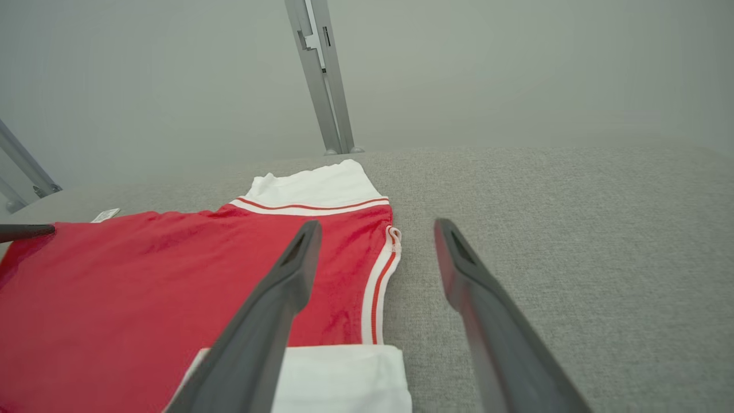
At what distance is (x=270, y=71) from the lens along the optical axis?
617 mm

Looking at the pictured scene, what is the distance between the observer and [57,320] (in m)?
0.219

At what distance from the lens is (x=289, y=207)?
28.4 centimetres

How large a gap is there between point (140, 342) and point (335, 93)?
1.857 feet

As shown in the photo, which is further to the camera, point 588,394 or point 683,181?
point 683,181

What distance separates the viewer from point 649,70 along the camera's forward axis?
0.526 m

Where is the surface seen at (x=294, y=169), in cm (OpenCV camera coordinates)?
(-9.3, -4.8, 37.0)

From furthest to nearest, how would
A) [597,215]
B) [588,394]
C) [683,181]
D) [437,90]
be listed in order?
[437,90] > [683,181] > [597,215] > [588,394]

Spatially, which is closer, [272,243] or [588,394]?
[588,394]

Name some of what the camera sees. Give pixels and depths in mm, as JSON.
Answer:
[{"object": "metal post", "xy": [316, 77], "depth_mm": 615}]

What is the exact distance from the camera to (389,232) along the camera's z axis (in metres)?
0.204

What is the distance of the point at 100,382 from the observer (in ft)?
0.567

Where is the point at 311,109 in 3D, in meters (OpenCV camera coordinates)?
(-0.128, -0.225, 0.659)

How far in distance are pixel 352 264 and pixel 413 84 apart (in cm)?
50.5

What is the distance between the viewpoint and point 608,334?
0.499 ft

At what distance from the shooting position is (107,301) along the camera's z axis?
0.226 metres

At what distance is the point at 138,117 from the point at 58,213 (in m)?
0.442

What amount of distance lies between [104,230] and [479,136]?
67.8 cm
